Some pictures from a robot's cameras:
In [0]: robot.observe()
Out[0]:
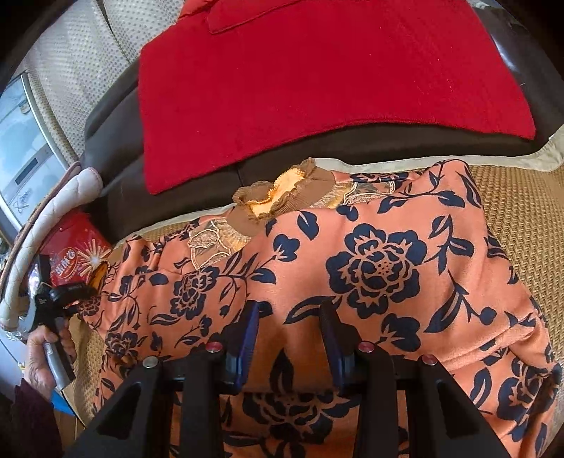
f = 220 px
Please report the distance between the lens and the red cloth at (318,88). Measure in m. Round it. I'd say 0.27m.
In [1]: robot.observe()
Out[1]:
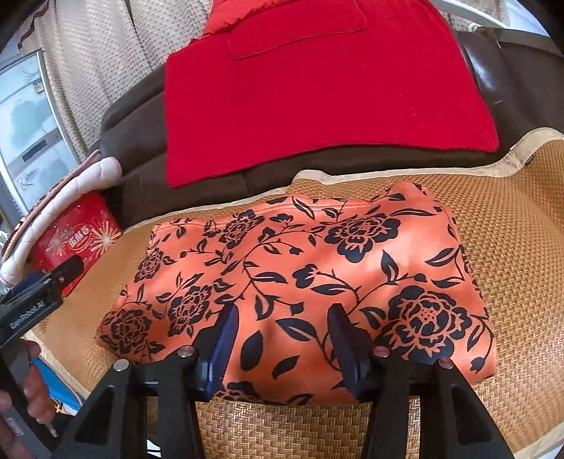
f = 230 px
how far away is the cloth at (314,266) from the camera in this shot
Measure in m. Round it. 0.22m.
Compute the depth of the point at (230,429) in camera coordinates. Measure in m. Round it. 0.14m from the camera.
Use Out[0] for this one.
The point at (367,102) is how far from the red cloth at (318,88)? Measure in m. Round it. Estimated: 0.08m.
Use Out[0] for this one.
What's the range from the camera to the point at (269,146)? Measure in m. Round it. Approximately 0.32m.
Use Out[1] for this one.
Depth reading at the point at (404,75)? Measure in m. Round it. That's 0.39m.
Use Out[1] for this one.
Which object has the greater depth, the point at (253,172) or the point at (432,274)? The point at (253,172).
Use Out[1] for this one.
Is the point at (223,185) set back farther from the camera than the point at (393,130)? yes
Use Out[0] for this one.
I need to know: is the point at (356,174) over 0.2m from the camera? yes
